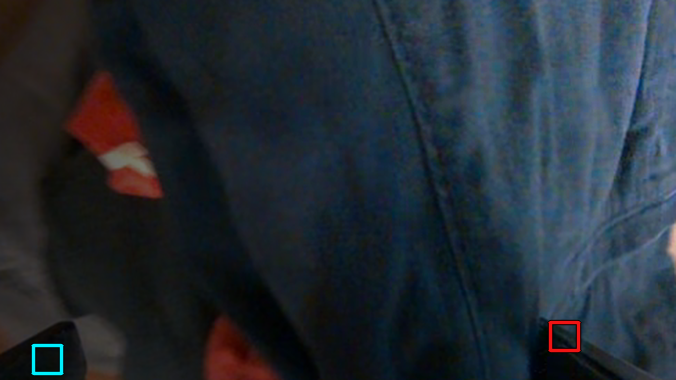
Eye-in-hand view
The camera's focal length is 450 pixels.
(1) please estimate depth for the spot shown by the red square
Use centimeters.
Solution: 8.6 cm
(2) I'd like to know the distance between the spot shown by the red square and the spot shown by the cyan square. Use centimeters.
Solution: 9.5 cm
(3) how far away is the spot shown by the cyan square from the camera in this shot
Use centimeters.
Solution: 7.8 cm
